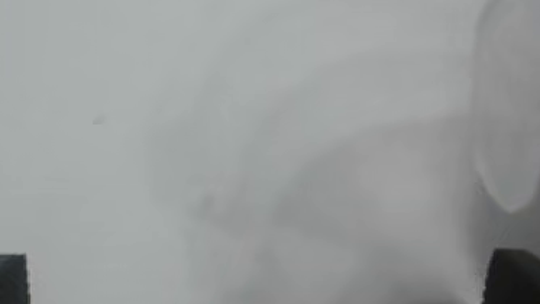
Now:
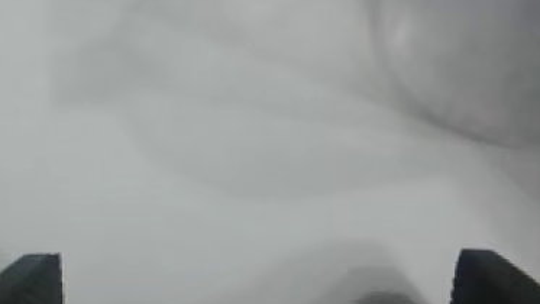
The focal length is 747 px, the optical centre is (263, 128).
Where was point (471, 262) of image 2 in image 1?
on the gripper
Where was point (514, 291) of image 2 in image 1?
on the gripper
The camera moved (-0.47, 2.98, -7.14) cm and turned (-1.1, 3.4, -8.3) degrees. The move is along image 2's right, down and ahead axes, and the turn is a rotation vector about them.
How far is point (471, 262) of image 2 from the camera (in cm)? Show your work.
In image 1: it moves with the camera, so can't triangulate
Estimated depth ≈ 11.4 cm
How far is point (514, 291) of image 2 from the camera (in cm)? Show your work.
In image 1: it moves with the camera, so can't triangulate
Estimated depth ≈ 10.2 cm
